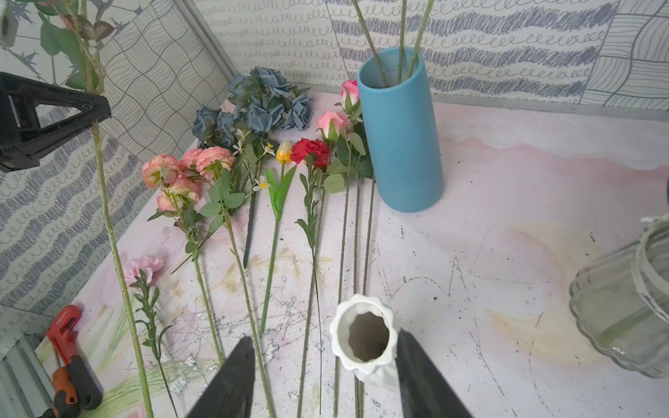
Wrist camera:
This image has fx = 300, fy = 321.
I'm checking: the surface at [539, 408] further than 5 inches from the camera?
yep

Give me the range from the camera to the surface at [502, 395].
Its depth is about 13.1 inches.

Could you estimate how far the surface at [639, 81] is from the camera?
Roughly 16.3 inches.

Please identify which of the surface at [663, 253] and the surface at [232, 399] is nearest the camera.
Closer: the surface at [232, 399]

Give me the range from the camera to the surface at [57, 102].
Somewhere near 10.4 inches.

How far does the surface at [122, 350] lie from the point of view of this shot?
The camera is 19.9 inches from the surface at [122, 350].

